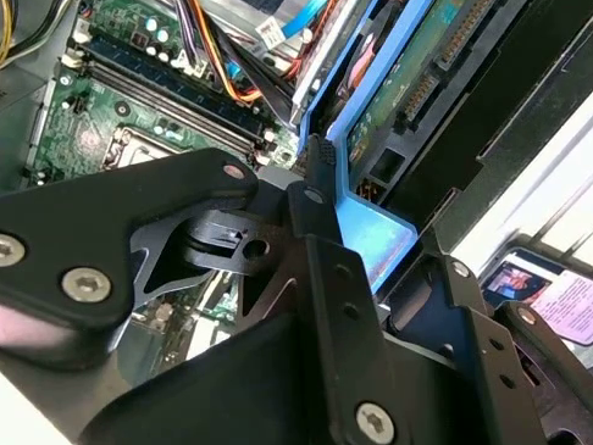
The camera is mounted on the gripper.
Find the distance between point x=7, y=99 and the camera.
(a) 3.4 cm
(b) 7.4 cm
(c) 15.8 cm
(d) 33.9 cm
(d)

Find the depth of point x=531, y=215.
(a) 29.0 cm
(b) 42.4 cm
(b)

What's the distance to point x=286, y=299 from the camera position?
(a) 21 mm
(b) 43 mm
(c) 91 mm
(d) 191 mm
(c)

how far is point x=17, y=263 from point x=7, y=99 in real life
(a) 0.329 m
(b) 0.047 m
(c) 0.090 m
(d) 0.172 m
(a)

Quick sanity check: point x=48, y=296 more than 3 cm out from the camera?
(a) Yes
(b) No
(a)

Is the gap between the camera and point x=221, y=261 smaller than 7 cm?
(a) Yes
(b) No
(b)

